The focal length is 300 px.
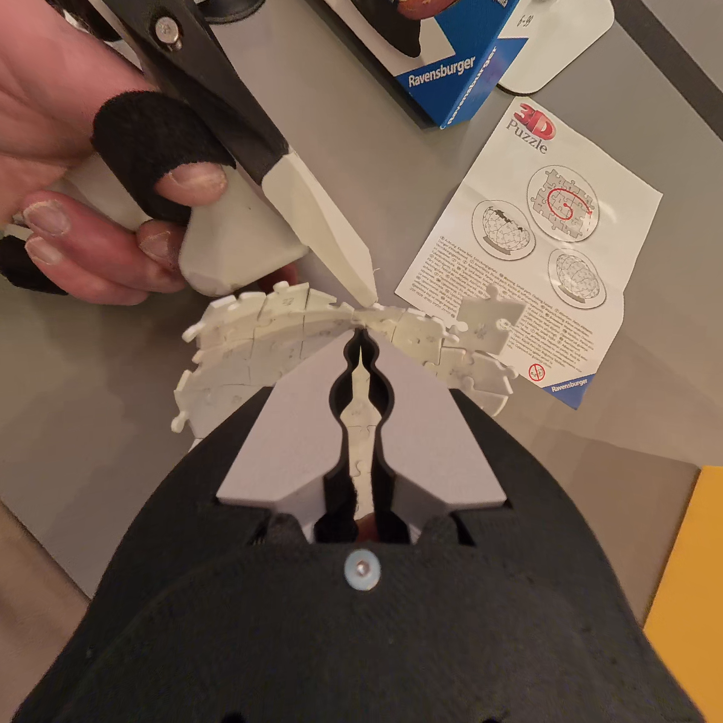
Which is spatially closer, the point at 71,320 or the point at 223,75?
the point at 223,75

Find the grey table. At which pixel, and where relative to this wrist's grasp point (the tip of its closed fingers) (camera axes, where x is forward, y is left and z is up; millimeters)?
(371, 164), offset (58, -7, 122)

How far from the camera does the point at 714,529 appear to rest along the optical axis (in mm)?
187

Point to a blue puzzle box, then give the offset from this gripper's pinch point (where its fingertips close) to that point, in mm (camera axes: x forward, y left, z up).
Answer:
[450, 78], offset (36, -55, 162)

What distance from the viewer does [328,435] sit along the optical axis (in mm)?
79

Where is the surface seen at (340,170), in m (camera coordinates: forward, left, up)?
(0.205, 0.014, 0.130)

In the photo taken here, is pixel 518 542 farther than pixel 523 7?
No

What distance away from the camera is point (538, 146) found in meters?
0.238

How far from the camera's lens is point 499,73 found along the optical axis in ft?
0.653

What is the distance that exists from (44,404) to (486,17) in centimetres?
30.8

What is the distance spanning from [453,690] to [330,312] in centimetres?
12.7

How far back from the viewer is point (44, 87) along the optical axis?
0.281 ft

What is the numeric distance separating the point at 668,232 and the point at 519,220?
13.8 centimetres

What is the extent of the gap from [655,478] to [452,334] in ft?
0.653

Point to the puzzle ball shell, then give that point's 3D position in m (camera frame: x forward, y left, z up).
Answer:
(242, 352), at (0.135, 0.053, 0.004)

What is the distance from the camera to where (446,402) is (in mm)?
90

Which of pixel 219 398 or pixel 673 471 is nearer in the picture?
pixel 219 398

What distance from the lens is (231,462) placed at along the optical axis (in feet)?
0.235

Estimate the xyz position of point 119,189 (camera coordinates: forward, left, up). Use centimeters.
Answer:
(11.3, 9.0, 6.4)

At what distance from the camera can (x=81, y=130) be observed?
9.5 cm
